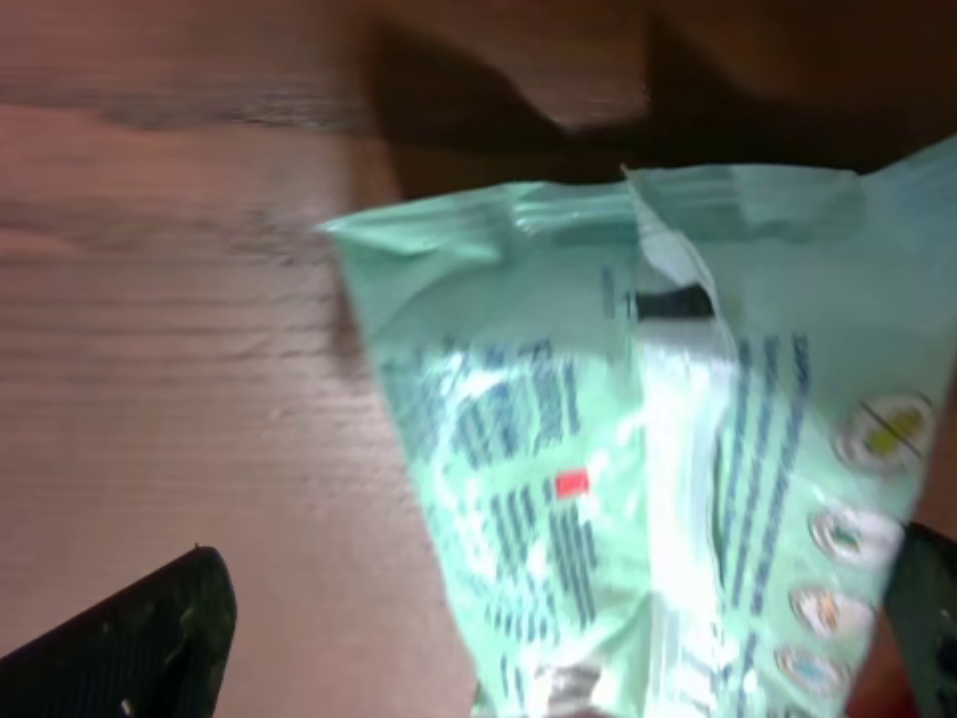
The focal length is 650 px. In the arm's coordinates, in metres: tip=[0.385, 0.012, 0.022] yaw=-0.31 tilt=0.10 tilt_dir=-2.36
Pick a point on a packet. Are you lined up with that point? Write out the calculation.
Packet: at (664, 340)
Going straight down, the gripper lands at: (551, 453)
Offset right in the image ≈ 0.014 m
Offset up in the image ≈ 0.040 m
Image right, in the arm's axes = (cos(yaw), sin(yaw)) = (cos(-0.31), sin(-0.31)) = (0.952, -0.305)
Image up, in the arm's axes = (-sin(yaw), cos(yaw)) = (0.305, 0.952)
Move = offset right × image right + offset up × image up = 0.014 × (0.952, -0.305) + 0.040 × (0.305, 0.952) = (0.026, 0.034) m
Goal = tip + move = (0.385, 0.012) + (0.026, 0.034) = (0.411, 0.046) m
Distance to move = √(0.026² + 0.034²) = 0.043 m
Lined up (within 0.02 m)? 0.043 ≥ 0.02, so no
